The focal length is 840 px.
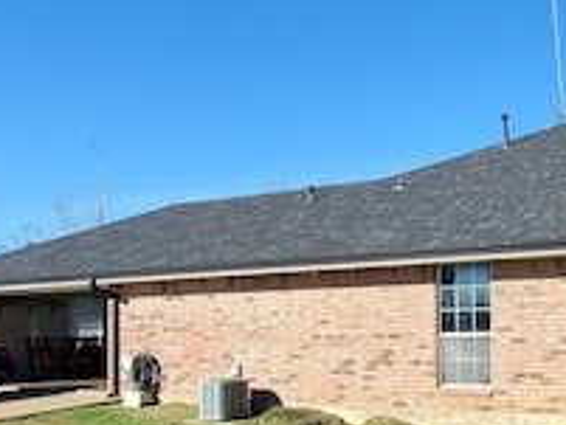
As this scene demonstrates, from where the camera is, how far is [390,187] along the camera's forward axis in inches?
668

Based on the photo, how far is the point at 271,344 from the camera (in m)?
14.5

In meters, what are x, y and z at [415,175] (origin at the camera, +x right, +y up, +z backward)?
(2.67, 0.73, -16.87)

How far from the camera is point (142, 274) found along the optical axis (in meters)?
16.4

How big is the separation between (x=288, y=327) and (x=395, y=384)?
93.4 inches

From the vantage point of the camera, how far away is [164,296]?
16.6 meters

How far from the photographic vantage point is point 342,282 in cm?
1360

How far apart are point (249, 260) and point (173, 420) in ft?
9.30

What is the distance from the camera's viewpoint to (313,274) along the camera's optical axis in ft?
46.0

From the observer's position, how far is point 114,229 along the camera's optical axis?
21.6 m

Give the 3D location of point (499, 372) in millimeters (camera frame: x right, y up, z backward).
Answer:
(3045, -2269, -11478)

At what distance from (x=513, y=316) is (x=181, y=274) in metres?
6.49

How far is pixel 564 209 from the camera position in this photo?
38.6 ft

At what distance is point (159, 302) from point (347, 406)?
4.94 m

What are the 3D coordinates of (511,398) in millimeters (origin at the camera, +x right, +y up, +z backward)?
(3170, -2606, -11306)

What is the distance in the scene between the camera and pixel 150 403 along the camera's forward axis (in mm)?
16088

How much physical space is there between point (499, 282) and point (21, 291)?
1211cm
